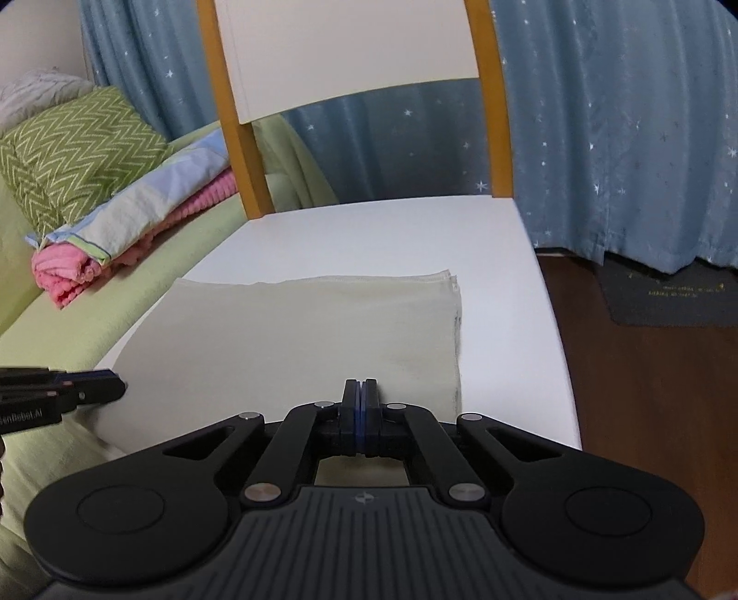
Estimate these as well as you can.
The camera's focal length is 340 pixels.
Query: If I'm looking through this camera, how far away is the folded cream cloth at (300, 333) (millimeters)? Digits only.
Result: 215
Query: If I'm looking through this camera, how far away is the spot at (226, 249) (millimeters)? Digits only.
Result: 400
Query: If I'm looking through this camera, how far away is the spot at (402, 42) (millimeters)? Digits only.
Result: 295
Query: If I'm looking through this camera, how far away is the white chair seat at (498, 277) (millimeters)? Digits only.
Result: 239
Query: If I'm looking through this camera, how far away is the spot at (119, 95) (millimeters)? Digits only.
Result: 596
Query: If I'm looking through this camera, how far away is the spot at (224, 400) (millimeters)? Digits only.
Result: 178
